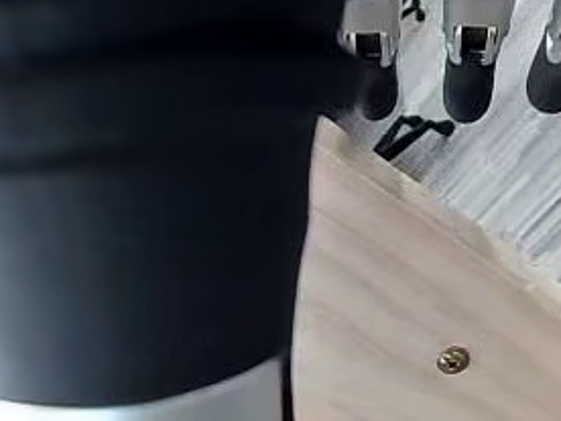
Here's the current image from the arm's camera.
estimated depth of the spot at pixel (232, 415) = 61 mm
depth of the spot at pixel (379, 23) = 148 mm
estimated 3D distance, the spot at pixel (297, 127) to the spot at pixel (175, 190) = 13 mm
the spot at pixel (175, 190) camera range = 53 mm
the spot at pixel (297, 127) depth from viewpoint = 59 mm
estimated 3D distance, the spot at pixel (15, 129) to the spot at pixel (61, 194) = 6 mm
